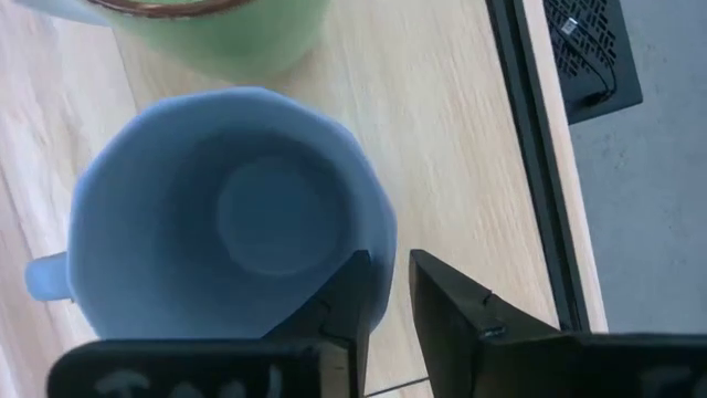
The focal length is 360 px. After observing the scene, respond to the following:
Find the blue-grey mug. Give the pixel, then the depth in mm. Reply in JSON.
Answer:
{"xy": [231, 221], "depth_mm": 180}

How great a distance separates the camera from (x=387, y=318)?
0.205m

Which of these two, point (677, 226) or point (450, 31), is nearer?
point (450, 31)

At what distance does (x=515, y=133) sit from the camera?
0.200 metres

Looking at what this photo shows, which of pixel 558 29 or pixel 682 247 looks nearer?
pixel 558 29

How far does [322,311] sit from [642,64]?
57.78 inches

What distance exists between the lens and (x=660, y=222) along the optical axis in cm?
115.1

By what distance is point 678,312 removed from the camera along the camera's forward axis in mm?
1168

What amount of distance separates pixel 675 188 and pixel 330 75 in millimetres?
1418

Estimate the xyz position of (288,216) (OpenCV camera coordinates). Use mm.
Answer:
(-33, 8, 182)

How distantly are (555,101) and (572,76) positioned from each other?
1.194ft

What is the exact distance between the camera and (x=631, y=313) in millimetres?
1159

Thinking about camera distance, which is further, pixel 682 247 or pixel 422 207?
pixel 682 247

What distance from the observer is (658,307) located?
116.4cm

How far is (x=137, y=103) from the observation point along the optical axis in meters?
0.226

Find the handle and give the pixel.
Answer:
[44,275]

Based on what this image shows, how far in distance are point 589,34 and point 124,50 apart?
0.572 meters

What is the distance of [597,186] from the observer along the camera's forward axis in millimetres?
1132

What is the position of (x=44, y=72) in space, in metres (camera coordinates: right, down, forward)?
(-0.193, -0.080, 0.222)
